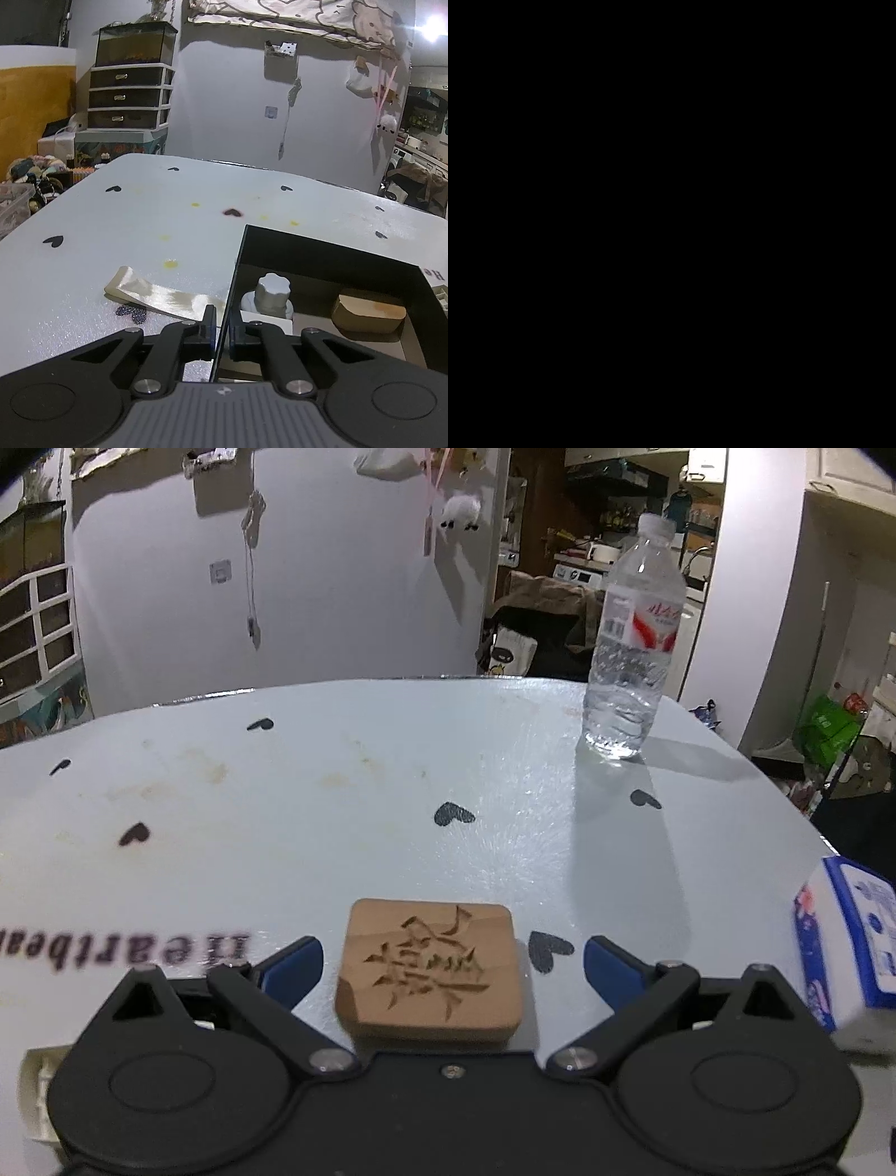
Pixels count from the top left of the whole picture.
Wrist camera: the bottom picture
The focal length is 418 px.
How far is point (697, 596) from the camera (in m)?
1.388
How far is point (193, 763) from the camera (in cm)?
31.0
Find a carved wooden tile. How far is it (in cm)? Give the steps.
Location: (432, 973)
Opposite edges: (339, 968), (523, 976)
Apparent span = sqrt((523 - 339)^2 + (976 - 968)^2) = 184 px
Physical span ≈ 7.7 cm
Distance = focal length * physical span / apparent span = 418 * 7.7 / 184 = 17.5 cm
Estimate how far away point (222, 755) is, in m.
0.320
